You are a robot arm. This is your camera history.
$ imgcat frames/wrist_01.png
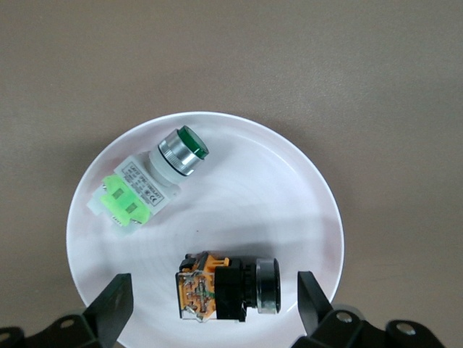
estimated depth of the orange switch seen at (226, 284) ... 0.178 metres
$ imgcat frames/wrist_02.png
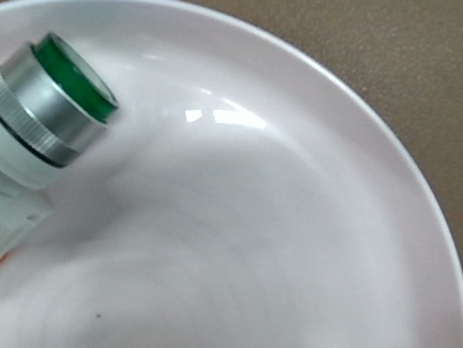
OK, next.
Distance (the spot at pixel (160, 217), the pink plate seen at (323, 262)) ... 0.046 metres
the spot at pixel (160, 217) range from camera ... 0.139 metres
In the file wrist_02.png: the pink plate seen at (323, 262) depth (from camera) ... 0.139 metres
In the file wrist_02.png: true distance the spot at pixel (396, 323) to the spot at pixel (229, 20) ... 0.089 metres
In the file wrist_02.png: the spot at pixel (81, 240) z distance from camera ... 0.140 metres
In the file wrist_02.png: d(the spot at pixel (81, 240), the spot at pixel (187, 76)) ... 0.053 metres
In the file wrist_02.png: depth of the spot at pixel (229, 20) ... 0.120 metres
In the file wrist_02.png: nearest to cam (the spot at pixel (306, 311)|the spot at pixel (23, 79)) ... The spot at pixel (23, 79)
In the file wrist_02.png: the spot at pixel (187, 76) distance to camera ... 0.133 metres
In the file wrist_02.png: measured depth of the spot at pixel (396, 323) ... 0.136 metres
